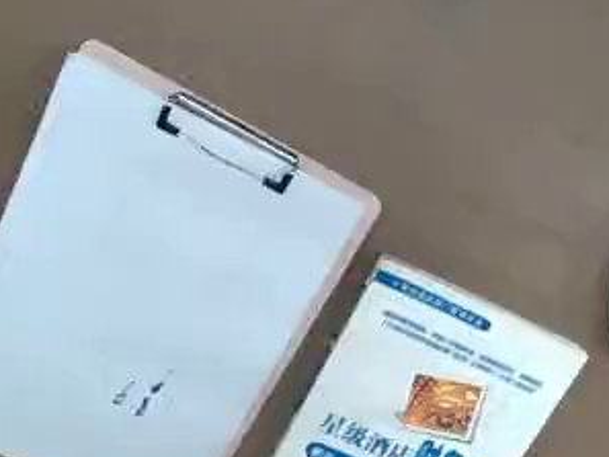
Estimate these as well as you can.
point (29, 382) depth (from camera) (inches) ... 22.7
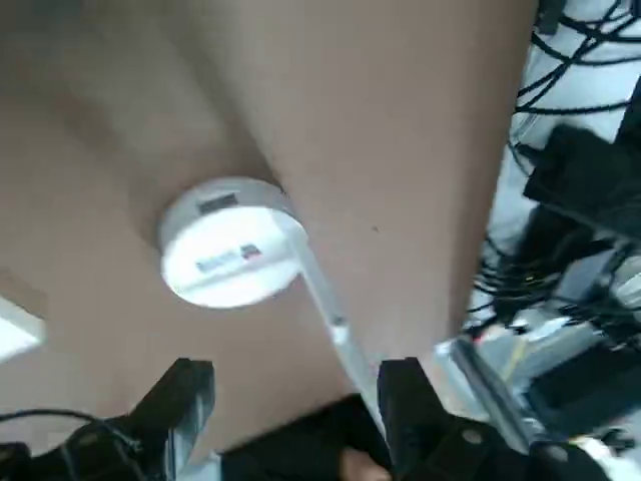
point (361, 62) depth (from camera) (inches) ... 10.6
